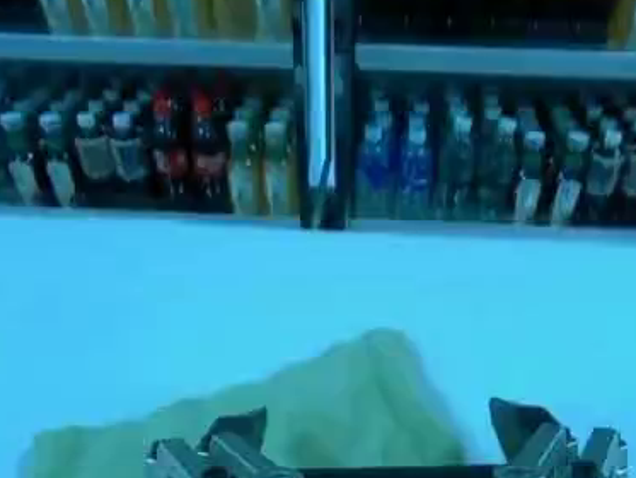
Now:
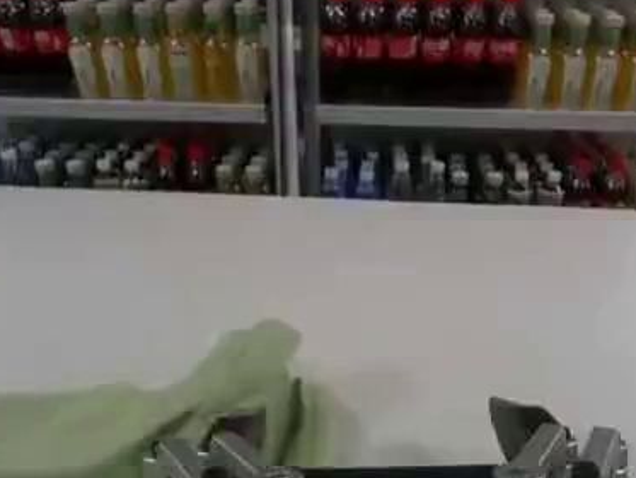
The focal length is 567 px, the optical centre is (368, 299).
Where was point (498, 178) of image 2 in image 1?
[583, 141]
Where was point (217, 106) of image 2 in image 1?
[228, 46]
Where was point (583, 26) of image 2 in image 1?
out of view
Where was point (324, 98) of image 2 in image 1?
[366, 34]
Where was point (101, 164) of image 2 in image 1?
[83, 120]
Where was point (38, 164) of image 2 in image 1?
[4, 119]
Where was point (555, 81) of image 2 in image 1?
out of view
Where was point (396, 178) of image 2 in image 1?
[454, 140]
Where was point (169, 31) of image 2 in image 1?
out of view
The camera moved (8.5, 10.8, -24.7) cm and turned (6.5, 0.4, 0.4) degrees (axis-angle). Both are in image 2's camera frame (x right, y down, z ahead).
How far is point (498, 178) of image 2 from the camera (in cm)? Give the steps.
Match in image 1: (583, 141)
Lens distortion: small
Corrected for the turn = (583, 141) rotated by (-6.5, -0.4, -0.4) degrees = (572, 207)
Disparity in x = 572 - 498 = 74 px
Pixels from centre = 572 - 368 = 204 px
Depth = (focal length * move right - pixels from centre * move ahead) / disparity = (567 * 8.5 - 204 * (-24.7)) / 74 = (4819.5 - (-5038.8)) / 74 = 9858.3 / 74 = 133.2 cm
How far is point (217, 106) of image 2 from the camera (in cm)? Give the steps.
Match in image 1: (228, 46)
Lens distortion: small
Corrected for the turn = (228, 46) rotated by (-6.5, -0.4, -0.4) degrees = (228, 120)
Disparity in y = 120 - 106 = 14 px
Pixels from centre = 120 - 299 = -179 px
Depth = (focal length * move down - pixels from centre * move ahead) / disparity = (567 * 10.8 - (-179) * (-24.7)) / 14 = (6123.6 - 4421.3) / 14 = 1702.3 / 14 = 121.6 cm
